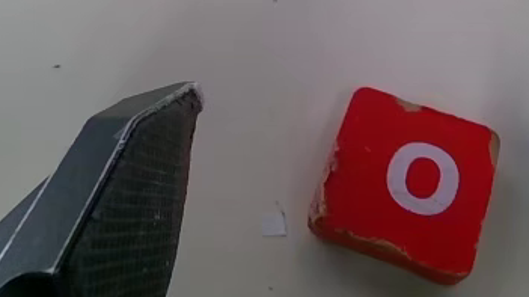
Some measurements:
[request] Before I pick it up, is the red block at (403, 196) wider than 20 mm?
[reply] yes
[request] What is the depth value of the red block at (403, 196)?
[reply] 11.4 cm
